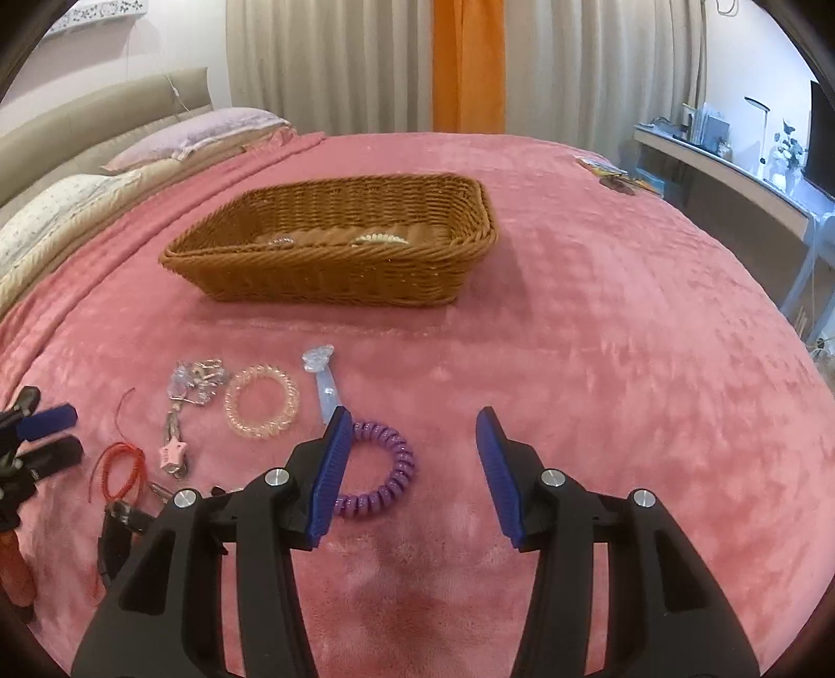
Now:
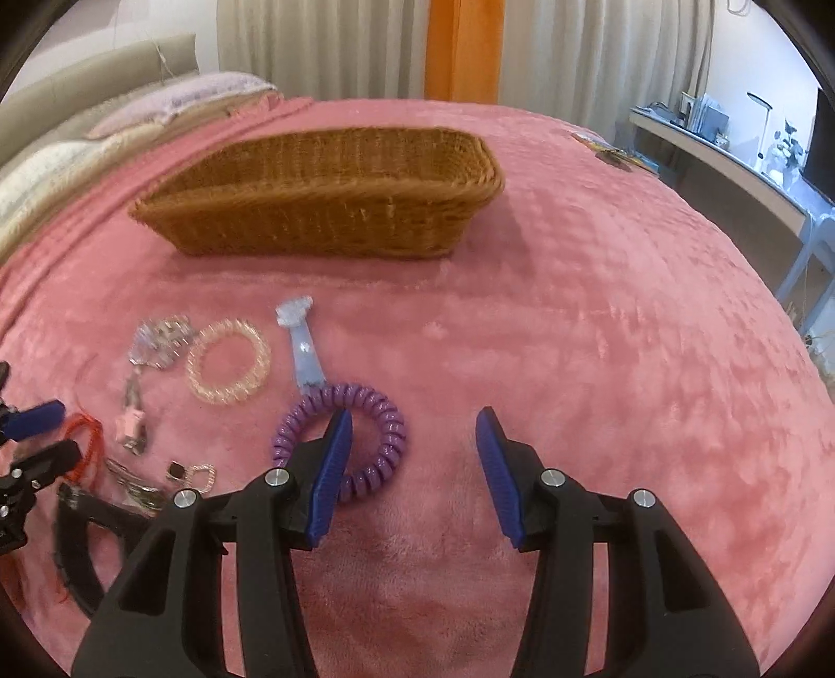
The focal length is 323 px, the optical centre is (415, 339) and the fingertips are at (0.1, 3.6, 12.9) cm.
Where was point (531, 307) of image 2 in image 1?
[527, 349]
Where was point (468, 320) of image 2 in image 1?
[470, 363]
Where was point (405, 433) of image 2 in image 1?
[413, 462]
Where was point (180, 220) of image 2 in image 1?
[209, 271]
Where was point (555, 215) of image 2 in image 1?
[556, 253]
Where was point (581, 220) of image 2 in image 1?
[580, 257]
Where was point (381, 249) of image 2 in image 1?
[392, 299]
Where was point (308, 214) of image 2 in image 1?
[326, 270]
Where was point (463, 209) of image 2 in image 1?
[462, 265]
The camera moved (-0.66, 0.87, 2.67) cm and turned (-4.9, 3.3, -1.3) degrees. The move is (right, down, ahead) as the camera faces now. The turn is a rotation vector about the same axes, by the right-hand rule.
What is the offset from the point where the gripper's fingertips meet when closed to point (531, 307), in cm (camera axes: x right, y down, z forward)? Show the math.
Match in image 1: (527, 349)
Lens distortion: small
Corrected for the turn = (527, 349) rotated by (4.9, -3.3, 1.3) degrees = (507, 324)
Shift in x = 507 - 531 = -24 px
Pixels from centre = 507 - 415 = 92 px
Depth = (focal length * move right - pixels from centre * move ahead) / shift = (323 * (-0.66) - 92 * 2.67) / (-24) = (-213.18 - 245.64) / (-24) = -458.82 / (-24) = 19.1 cm
Right of the camera ≈ 7.2 cm
Down from the camera ≈ -2.0 cm
From the fingertips = (right, down, depth) - fingertips = (7.2, -2.0, 19.1) - (0.1, 3.6, 12.9) = (7.1, -5.6, 6.2) cm
Is that point where the fingertips would close? no
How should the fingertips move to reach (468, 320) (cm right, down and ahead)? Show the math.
Match in image 1: (470, 363)
Lens distortion: small
Corrected for the turn = (470, 363) rotated by (4.9, -3.3, 1.3) degrees = (451, 336)
Shift in x = 451 - 468 = -17 px
Pixels from centre = 451 - 415 = 36 px
Depth = (focal length * move right - pixels from centre * move ahead) / shift = (323 * (-0.66) - 36 * 2.67) / (-17) = (-213.18 - 96.12) / (-17) = -309.3 / (-17) = 18.2 cm
Right of the camera = (x - centre x) * depth / focal length = (468 - 415) * 18.2 / 323 = 3.0 cm
Down from the camera = (y - centre y) * depth / focal length = (320 - 339) * 18.2 / 323 = -1.1 cm
From the fingertips = (right, down, depth) - fingertips = (3.0, -1.1, 18.2) - (0.1, 3.6, 12.9) = (2.9, -4.7, 5.3) cm
Is that point where the fingertips would close? no
